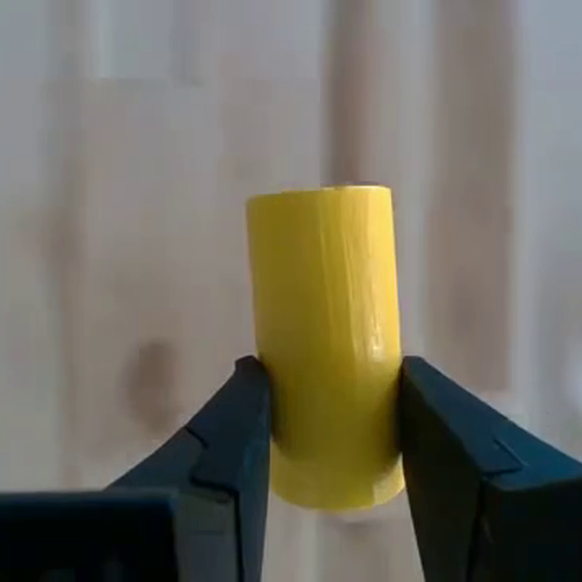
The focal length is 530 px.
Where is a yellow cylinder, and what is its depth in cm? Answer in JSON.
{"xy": [320, 231], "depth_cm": 8.9}
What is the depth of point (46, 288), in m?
0.179
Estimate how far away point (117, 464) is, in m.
0.185
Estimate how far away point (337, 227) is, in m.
0.089
